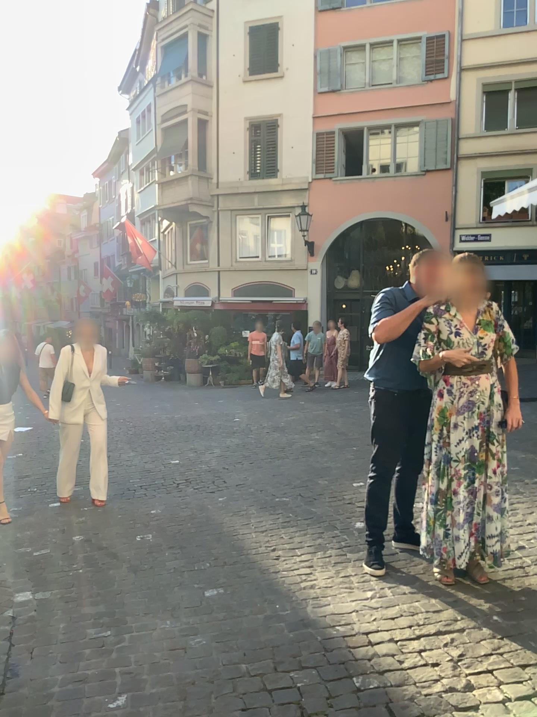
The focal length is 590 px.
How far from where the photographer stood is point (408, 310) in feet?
10.7

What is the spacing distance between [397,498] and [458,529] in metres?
0.53

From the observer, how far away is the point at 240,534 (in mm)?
4090

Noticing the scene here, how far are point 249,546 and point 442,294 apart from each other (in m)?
2.01

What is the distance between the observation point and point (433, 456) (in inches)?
128

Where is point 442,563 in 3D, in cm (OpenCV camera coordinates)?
(94, 115, 321)

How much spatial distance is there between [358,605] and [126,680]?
119 centimetres

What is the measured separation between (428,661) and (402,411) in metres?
1.38

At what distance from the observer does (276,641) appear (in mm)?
2658

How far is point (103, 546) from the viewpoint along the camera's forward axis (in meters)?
3.98

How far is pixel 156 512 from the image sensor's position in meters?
4.69

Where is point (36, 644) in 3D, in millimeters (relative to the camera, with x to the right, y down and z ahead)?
(-1050, 1332, 2699)

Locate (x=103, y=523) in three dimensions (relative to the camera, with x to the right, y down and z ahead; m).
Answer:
(-1.24, 1.30, 4.48)

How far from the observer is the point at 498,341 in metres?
3.21

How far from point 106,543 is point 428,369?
243cm

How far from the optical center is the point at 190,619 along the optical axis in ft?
9.51

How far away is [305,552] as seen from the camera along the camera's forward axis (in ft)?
12.3
